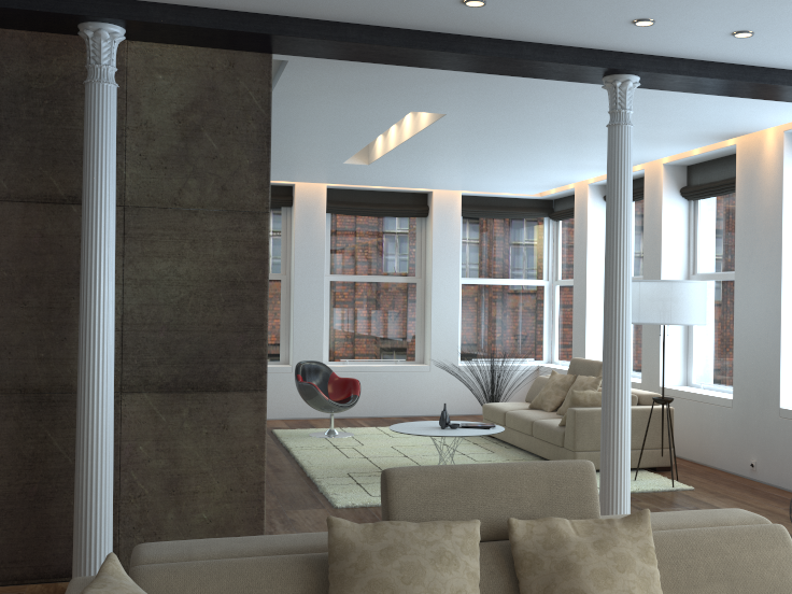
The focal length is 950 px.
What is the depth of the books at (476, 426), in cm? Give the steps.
Edge pixels: (459, 425), (497, 427)
True span ≈ 33.9 cm
Span in pixels = √((497 - 459)² + (427 - 425)²) = 38 px
Depth = focal length · true span / span in pixels = 950 · 33.9 / 38 = 847.5 cm
